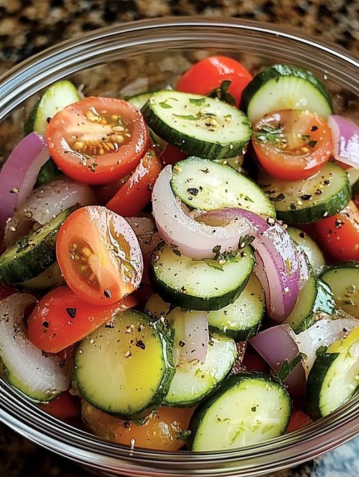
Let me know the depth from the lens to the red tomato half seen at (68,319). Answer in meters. 0.36 meters
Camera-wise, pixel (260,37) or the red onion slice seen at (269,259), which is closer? The red onion slice seen at (269,259)
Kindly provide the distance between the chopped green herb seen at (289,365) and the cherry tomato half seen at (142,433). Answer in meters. 0.06 meters
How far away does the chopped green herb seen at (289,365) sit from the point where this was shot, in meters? 0.37 meters
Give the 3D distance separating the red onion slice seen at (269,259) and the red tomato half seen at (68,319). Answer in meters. 0.07 meters
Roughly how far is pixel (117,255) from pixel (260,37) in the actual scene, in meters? 0.15 meters
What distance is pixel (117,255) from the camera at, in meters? 0.36 meters
